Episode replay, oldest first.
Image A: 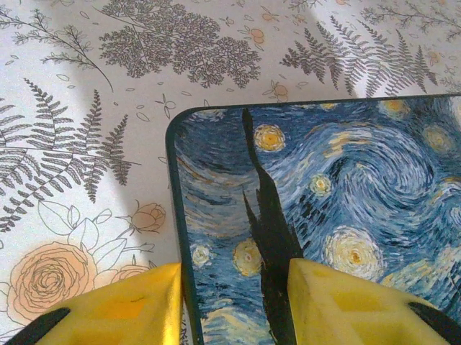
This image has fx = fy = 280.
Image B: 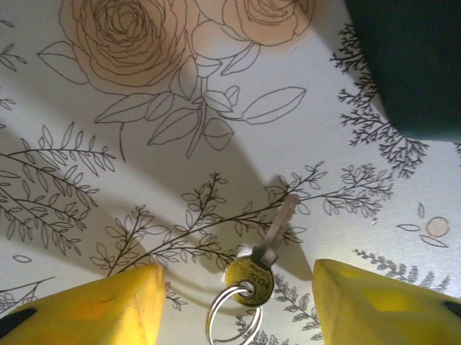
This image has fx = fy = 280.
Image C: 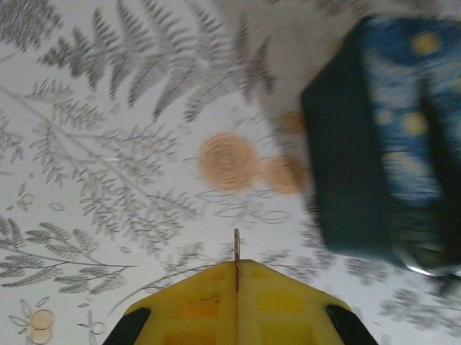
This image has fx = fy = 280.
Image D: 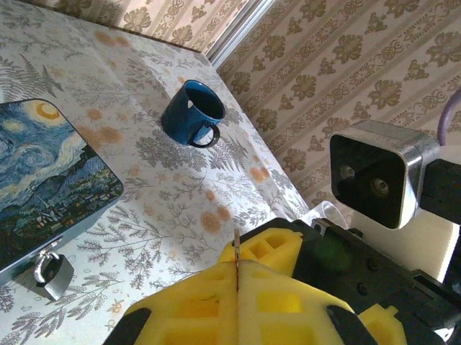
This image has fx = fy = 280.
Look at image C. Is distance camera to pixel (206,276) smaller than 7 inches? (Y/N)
Y
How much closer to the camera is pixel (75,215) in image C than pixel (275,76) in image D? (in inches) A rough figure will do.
24 inches
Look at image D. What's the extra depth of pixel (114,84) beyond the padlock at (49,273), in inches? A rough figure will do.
9 inches
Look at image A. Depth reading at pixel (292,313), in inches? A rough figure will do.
4 inches
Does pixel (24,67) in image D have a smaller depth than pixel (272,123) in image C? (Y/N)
N
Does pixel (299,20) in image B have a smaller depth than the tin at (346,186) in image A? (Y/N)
Y
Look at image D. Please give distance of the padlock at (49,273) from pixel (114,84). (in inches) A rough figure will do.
13 inches
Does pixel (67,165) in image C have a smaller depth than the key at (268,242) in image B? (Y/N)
N
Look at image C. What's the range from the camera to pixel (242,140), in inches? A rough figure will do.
8 inches
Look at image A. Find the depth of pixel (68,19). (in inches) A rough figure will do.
8 inches
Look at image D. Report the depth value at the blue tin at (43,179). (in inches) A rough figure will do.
9 inches
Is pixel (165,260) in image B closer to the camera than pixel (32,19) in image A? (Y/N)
Y
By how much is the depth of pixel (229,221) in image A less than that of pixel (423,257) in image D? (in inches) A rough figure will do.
2 inches
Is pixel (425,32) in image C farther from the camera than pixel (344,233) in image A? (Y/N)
Y
